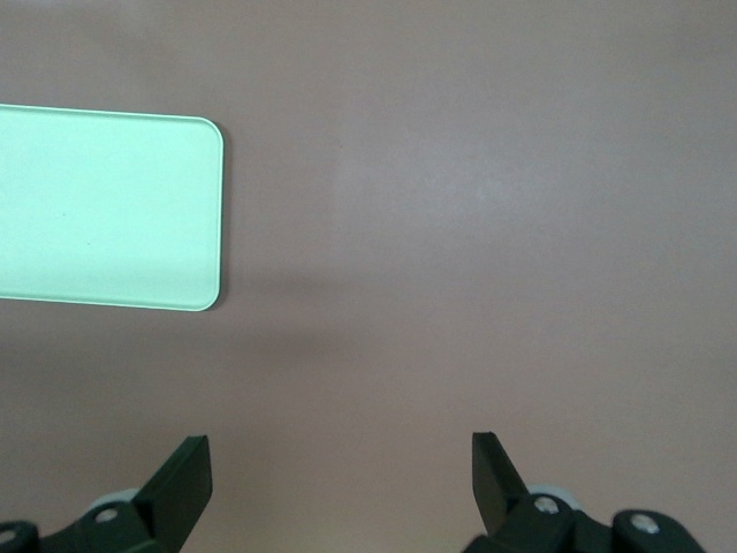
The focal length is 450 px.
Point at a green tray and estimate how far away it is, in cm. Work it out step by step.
Pixel: (109, 207)
Edge pixels: (102, 304), (115, 113)
Apparent size = √((115 − 102)² + (304 − 113)²) = 191 px
True size ≈ 26.7 cm
Depth = focal length × true size / apparent size = 450 × 26.7 / 191 = 62.9 cm
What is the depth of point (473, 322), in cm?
63.3
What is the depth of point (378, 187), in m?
0.612
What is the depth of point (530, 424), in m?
0.651
